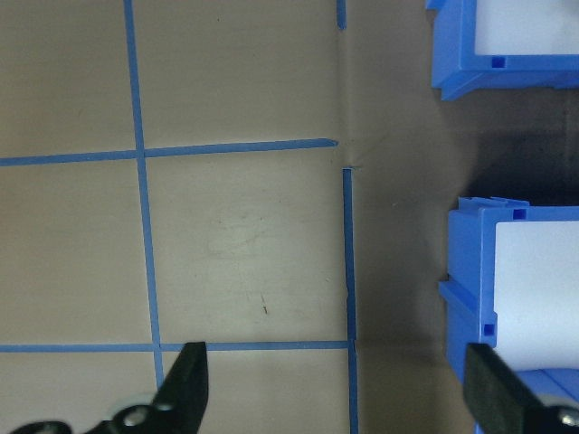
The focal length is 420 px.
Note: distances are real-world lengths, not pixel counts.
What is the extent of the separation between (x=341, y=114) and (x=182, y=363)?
36.9cm

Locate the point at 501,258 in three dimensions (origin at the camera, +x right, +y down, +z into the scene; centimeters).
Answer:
(18.7, 3.7, 37.5)

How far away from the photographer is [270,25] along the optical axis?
0.440 meters

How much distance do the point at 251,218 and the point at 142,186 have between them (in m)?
0.126

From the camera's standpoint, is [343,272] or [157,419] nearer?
[157,419]

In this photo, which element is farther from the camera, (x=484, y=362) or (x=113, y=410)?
(x=113, y=410)

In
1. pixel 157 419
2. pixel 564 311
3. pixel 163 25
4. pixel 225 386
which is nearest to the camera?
pixel 157 419

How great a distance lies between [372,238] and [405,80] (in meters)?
0.173

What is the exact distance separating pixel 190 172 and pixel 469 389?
38.4cm

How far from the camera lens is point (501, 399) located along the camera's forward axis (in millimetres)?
112

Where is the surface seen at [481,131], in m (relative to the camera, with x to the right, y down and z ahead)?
(0.202, -0.092, 0.449)

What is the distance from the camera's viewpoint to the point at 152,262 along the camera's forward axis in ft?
1.571

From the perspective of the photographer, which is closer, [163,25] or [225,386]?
[163,25]

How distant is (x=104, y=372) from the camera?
499mm

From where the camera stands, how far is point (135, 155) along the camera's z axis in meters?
0.463

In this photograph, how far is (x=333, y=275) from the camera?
475 millimetres

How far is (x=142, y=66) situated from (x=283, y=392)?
1.321 ft

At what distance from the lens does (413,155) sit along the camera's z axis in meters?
0.455

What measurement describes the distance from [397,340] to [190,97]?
0.359 m

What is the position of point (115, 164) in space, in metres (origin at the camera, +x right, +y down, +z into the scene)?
(-0.197, -0.059, 0.465)

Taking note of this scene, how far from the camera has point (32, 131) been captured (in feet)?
1.515

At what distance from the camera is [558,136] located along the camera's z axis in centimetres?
44.8

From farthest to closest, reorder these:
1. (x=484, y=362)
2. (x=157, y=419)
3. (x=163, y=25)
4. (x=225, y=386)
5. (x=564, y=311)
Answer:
(x=225, y=386), (x=163, y=25), (x=564, y=311), (x=484, y=362), (x=157, y=419)
